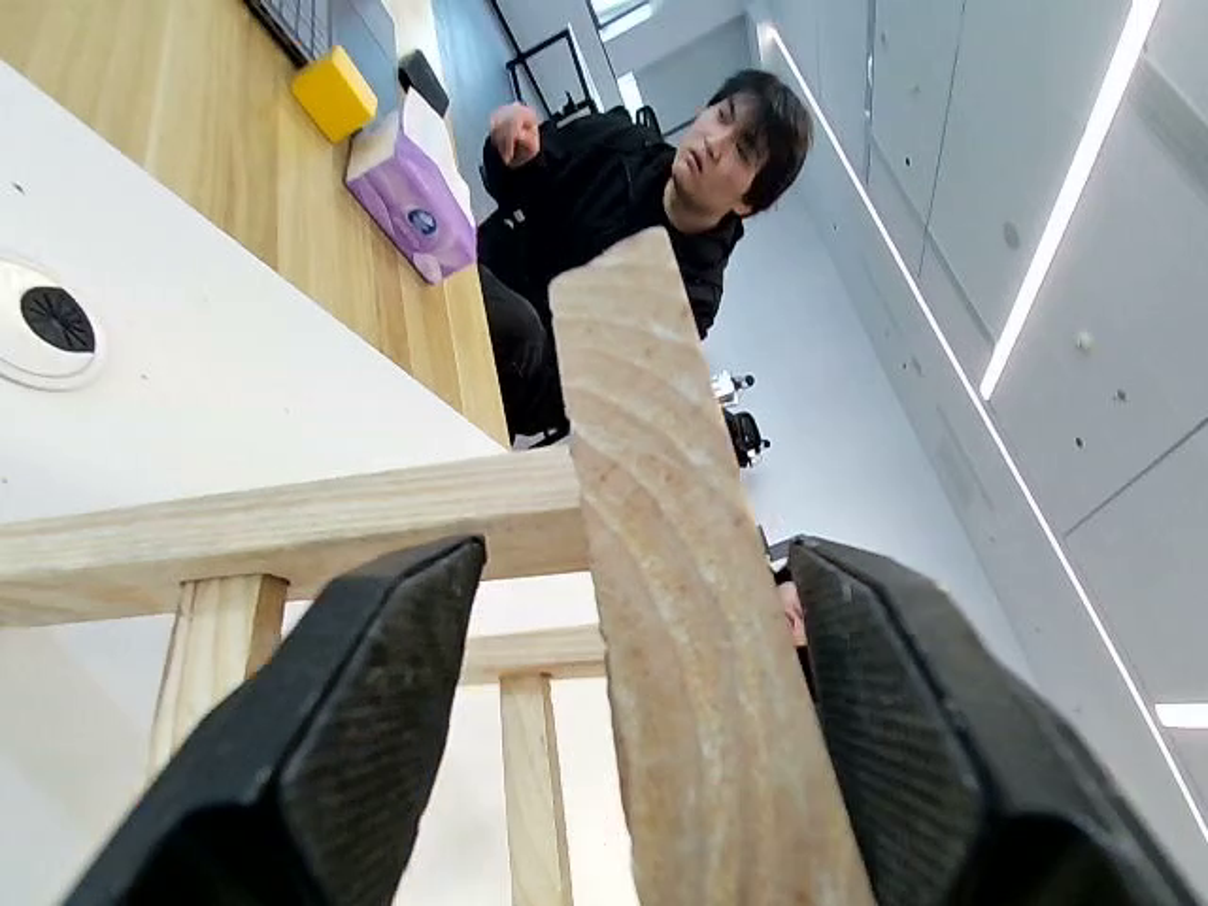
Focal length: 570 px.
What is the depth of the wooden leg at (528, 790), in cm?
21.1
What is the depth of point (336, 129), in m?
0.52
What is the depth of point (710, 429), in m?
0.09
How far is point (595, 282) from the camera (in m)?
0.11
